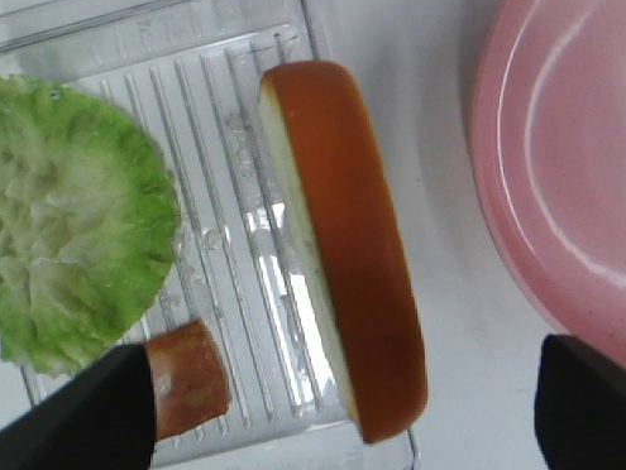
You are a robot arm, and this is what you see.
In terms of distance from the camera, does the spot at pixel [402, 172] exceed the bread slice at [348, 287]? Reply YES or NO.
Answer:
YES.
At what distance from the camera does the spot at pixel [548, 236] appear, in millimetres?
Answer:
255 mm.
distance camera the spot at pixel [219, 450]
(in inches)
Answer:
11.1 in.
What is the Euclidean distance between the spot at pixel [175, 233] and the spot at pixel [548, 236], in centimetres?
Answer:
15.8 cm.
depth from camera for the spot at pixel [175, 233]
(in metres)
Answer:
0.272 m.
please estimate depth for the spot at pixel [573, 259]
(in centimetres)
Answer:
25.7 cm.
